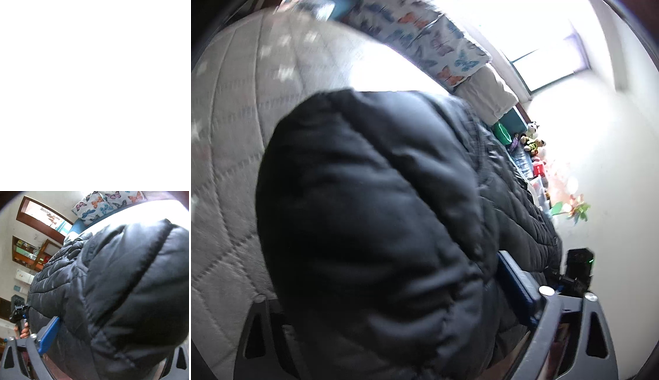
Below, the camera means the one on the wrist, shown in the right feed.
Is the white pillow at (x=489, y=94) in front of the surface at (x=544, y=175), as seen from the camera? (Y/N)
Y

For this image, determine the depth of the surface at (x=444, y=77). (Unit: meters)
1.38m

So how far away from us is the surface at (x=406, y=68) in this picture? (Unit: meters)
0.33m

Which would the camera see as farther away: the surface at (x=502, y=87) or the surface at (x=565, y=132)?
the surface at (x=565, y=132)

So how far away from us is the surface at (x=513, y=140) in this picture? (Unit: meters)
2.12m

What's the camera's distance to the surface at (x=354, y=73)? (Unit: meters)
0.21m

Calculate the distance from the surface at (x=502, y=87) to the white pillow at (x=489, y=94). (Unit: meters)
0.17m

